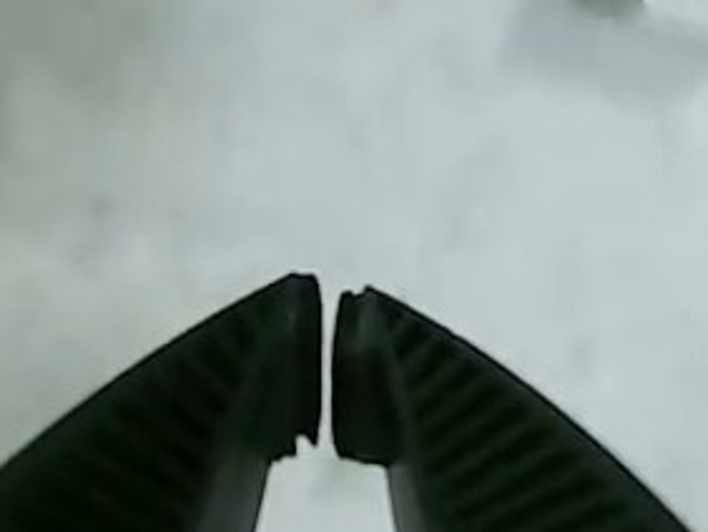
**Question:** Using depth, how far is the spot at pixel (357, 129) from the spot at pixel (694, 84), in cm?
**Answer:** The distance of the spot at pixel (357, 129) from the spot at pixel (694, 84) is about 5.4 centimetres.

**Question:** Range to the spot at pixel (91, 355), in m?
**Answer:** The spot at pixel (91, 355) is at a depth of 0.184 metres.

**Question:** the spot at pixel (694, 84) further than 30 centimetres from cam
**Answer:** no

